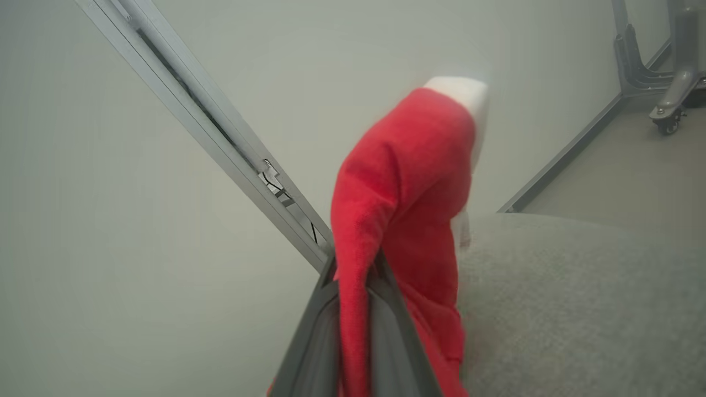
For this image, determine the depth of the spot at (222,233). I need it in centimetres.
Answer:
44.0 cm
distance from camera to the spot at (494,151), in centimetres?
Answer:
58.8 cm
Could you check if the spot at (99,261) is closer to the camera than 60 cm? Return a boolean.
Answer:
true
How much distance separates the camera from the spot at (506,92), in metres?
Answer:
0.553 m
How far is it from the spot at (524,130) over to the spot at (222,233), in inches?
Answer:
25.4 in
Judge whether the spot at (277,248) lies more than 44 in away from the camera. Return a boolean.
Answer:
false
